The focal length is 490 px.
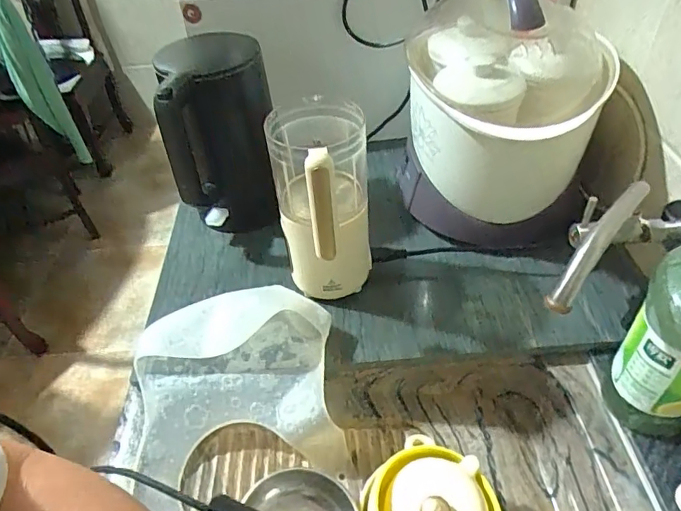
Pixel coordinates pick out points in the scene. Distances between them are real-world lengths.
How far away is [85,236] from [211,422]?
189.7 cm

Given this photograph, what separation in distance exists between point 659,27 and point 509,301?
14.29 inches

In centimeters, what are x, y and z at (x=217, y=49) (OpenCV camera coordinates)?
(-17.6, -29.4, 70.7)

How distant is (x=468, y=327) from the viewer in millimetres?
593

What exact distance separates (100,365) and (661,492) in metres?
1.62

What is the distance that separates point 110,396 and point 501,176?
141.0 cm

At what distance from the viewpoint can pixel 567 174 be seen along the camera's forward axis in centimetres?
62.5

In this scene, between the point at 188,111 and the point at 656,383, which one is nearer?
the point at 656,383

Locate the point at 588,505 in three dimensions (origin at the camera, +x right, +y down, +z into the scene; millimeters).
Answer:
(262, 265, 523)

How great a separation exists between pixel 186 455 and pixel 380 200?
0.45 m

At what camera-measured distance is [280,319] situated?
2.042 ft

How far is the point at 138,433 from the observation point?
1.835 feet

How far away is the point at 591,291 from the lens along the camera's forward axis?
24.96 inches

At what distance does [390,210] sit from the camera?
0.77m

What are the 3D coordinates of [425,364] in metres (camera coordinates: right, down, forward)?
(0.104, 0.133, 0.601)

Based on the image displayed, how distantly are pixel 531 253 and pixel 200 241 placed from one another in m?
0.48

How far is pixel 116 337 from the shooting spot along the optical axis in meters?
1.77

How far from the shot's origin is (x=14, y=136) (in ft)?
7.08

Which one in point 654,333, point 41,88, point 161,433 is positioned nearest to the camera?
point 654,333

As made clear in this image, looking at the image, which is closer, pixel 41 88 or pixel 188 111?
pixel 188 111

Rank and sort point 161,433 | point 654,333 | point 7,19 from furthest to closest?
1. point 7,19
2. point 161,433
3. point 654,333

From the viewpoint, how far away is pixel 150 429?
558 mm

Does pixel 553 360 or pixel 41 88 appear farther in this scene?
pixel 41 88
